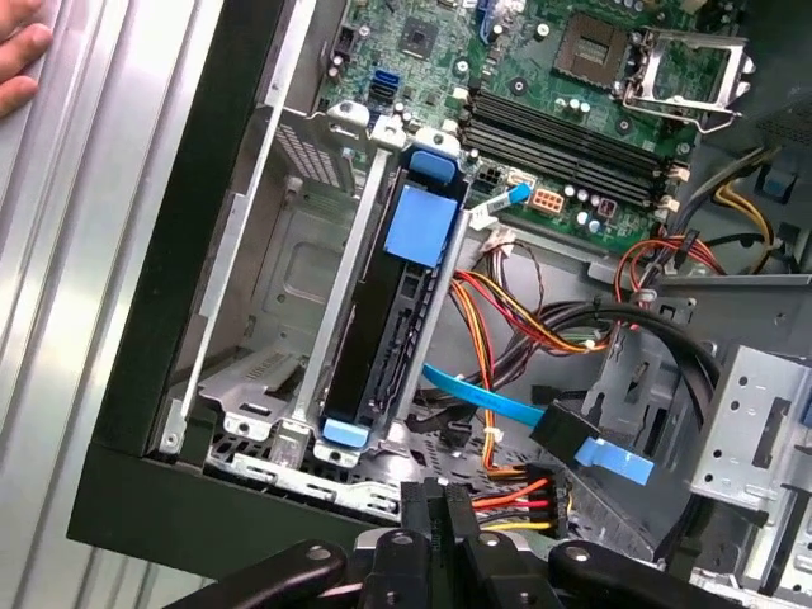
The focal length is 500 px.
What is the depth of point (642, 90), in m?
0.324
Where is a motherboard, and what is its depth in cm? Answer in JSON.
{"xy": [520, 76], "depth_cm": 32.4}
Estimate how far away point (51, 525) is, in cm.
34.3
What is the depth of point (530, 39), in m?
0.324
